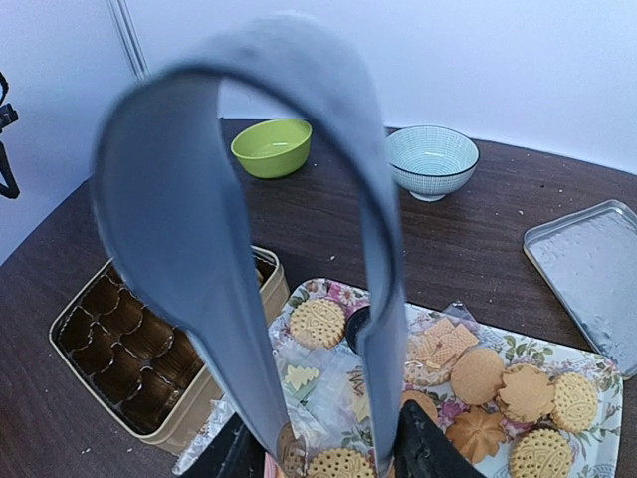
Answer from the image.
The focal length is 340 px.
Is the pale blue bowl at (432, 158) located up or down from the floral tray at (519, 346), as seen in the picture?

up

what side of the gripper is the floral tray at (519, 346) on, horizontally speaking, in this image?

right

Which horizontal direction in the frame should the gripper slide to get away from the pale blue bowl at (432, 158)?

left

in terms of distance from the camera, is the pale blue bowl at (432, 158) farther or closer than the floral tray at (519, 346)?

farther

